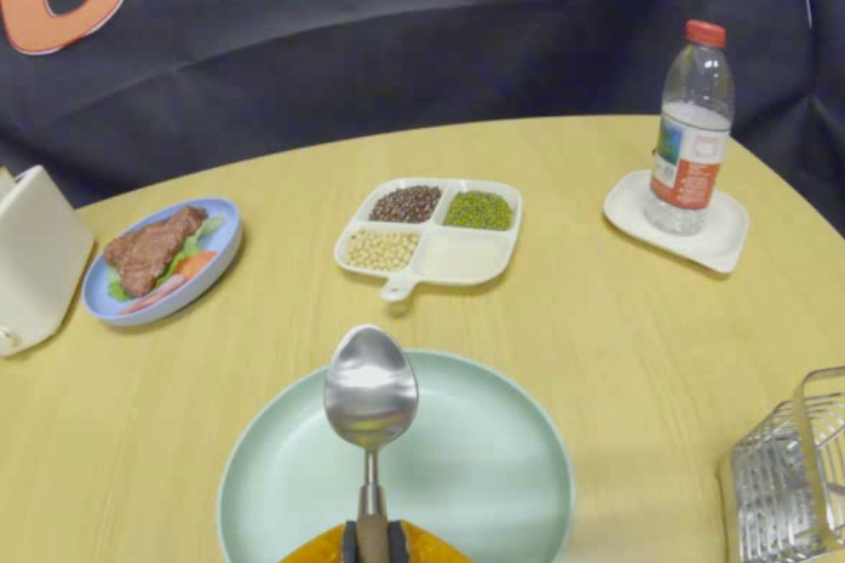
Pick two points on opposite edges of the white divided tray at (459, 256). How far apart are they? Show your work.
Actual size ≈ 16.1 cm
Edges: (338, 239), (516, 239)
Apparent size = 516 - 338 = 178 px
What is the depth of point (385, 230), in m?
0.42
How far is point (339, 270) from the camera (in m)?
0.41
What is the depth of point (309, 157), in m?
0.62
